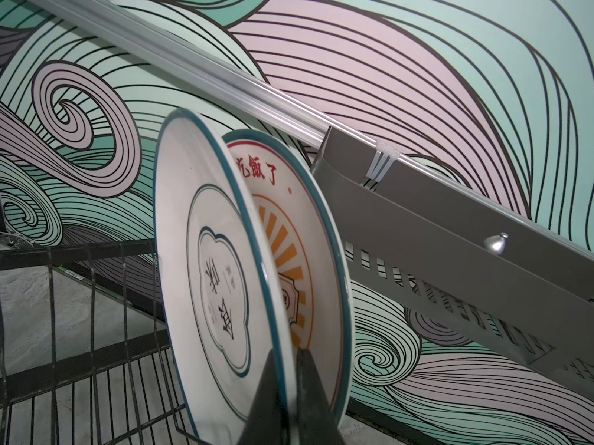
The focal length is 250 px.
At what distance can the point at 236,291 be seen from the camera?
0.146 meters

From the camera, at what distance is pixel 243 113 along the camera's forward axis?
0.291m

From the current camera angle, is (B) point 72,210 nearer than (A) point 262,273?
No

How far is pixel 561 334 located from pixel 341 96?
0.247 m

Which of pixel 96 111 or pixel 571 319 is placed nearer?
pixel 571 319

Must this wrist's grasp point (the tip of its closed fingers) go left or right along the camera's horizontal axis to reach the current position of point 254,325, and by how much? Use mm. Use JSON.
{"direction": "left", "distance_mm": 19}

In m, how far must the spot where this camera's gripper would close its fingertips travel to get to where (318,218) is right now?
0.053

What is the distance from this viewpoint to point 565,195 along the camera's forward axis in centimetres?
27.5

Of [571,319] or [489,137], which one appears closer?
[571,319]

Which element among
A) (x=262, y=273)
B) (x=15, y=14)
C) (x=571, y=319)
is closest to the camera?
(x=262, y=273)

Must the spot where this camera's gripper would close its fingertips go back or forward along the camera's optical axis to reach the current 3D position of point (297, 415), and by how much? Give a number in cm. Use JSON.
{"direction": "back", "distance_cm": 3.1}

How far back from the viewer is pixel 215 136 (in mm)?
90

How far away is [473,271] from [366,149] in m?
0.139

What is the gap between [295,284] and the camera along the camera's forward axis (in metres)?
0.120

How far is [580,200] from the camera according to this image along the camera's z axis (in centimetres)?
27.5

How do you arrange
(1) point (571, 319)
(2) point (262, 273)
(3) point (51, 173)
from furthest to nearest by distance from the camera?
1. (3) point (51, 173)
2. (1) point (571, 319)
3. (2) point (262, 273)

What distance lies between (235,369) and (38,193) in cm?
48.8

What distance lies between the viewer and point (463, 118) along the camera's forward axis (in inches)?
10.14

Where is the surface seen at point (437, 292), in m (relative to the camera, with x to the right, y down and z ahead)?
(0.094, 0.044, 0.175)

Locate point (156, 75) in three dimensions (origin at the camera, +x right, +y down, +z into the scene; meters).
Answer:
(-0.168, -0.164, 0.288)

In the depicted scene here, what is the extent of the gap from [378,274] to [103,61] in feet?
1.249

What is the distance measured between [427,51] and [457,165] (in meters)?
0.112

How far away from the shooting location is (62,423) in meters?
0.283

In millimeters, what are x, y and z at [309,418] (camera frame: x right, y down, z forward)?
(3, 43, 59)

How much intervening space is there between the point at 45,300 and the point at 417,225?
52.1 centimetres

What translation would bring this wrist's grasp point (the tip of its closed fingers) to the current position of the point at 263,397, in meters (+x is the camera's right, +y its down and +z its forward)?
(-0.005, -0.007, -0.031)

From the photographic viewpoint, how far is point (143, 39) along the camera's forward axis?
10.11 inches
